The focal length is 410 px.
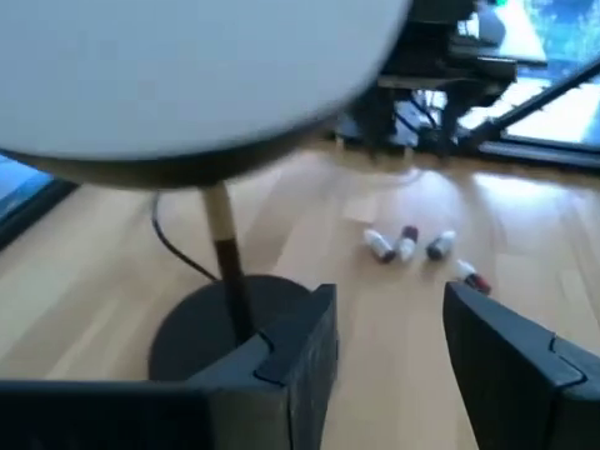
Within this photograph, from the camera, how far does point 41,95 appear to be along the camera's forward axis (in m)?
0.127

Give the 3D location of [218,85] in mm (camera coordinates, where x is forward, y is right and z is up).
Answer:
(126, -24, 42)

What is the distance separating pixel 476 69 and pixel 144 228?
0.395 m

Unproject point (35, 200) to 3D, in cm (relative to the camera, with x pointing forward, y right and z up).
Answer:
(51.3, -31.2, 2.9)

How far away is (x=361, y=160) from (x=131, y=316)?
376mm

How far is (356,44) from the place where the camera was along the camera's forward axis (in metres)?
0.144

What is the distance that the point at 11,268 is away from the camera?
44.6cm

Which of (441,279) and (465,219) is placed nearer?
(441,279)

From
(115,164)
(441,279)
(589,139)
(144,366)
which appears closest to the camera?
(115,164)

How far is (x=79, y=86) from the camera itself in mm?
127

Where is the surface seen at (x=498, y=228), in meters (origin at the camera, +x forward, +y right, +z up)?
(0.483, 0.248, -0.004)

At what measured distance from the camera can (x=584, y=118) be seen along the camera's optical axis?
0.641 meters

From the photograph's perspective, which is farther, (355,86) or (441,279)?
(441,279)

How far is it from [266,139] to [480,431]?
9.4 cm

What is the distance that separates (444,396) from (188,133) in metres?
0.302

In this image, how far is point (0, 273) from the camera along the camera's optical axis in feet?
1.444

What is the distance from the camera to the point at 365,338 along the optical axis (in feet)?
1.203

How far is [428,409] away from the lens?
1.028 ft

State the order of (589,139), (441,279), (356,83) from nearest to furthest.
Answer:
1. (356,83)
2. (441,279)
3. (589,139)

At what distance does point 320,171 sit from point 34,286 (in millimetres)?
359

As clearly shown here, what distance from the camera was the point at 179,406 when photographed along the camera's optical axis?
36 mm

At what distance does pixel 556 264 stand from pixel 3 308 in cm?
57.2

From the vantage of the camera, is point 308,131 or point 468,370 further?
point 308,131
